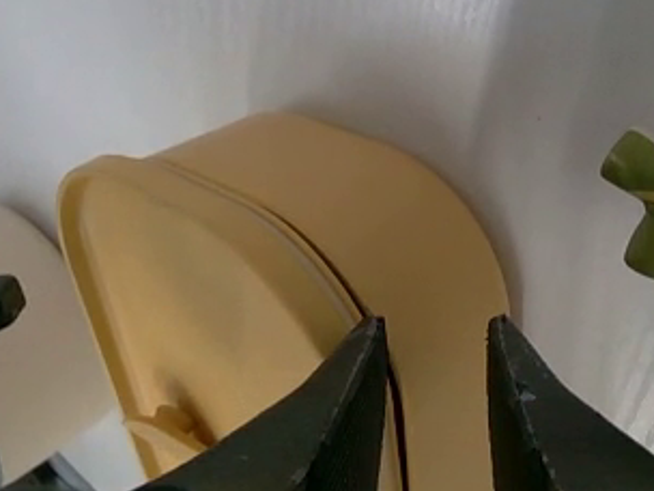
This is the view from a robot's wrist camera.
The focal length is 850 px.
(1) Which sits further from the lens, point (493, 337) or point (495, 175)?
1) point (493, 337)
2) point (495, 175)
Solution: 2
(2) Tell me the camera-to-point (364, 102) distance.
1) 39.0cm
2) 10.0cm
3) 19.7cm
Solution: 3
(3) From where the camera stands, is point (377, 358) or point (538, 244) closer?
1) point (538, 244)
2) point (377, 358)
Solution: 2
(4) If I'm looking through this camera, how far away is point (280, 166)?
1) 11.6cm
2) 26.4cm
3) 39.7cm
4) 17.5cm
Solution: 4
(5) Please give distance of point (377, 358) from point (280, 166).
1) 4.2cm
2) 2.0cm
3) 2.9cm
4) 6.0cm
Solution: 4
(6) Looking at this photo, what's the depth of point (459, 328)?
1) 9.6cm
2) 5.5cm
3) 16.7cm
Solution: 3
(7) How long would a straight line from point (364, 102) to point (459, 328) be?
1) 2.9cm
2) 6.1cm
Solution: 2
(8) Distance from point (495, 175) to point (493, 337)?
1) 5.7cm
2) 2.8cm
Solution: 1
